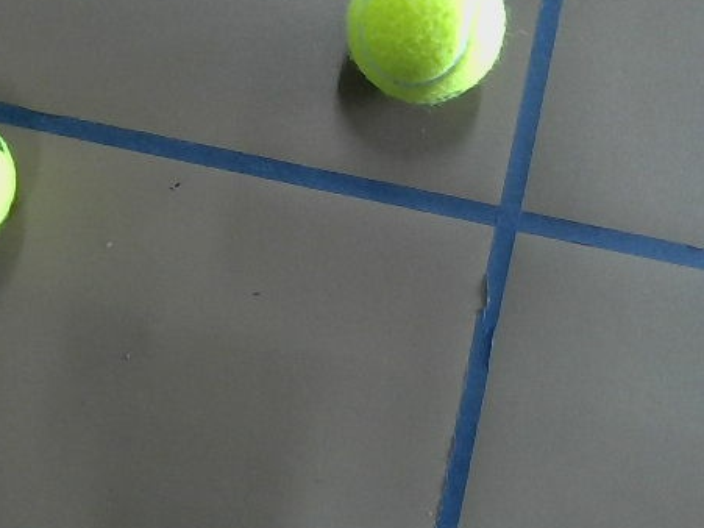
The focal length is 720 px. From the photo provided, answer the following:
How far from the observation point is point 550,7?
13.78 inches

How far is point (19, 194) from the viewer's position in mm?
343

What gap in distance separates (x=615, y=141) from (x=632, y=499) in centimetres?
16.7

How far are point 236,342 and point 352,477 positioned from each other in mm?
82

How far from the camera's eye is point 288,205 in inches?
13.52

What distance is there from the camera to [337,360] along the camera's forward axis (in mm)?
340

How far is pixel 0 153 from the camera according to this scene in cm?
30.7

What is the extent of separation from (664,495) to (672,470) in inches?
0.47

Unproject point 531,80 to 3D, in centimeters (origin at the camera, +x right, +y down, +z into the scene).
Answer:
(8.6, -8.8, 34.8)

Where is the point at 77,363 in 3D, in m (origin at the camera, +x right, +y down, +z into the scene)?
(-0.130, 0.047, 0.338)

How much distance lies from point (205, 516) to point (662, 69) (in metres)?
0.303

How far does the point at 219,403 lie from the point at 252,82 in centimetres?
15.4

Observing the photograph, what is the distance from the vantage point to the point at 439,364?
34.0 cm

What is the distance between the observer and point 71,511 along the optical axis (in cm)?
33.5

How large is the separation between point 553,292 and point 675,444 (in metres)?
0.089

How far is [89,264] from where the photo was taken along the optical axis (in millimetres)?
341

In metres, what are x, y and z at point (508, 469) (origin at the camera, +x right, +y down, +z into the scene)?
(0.072, 0.095, 0.338)

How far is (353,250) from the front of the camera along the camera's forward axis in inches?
13.49
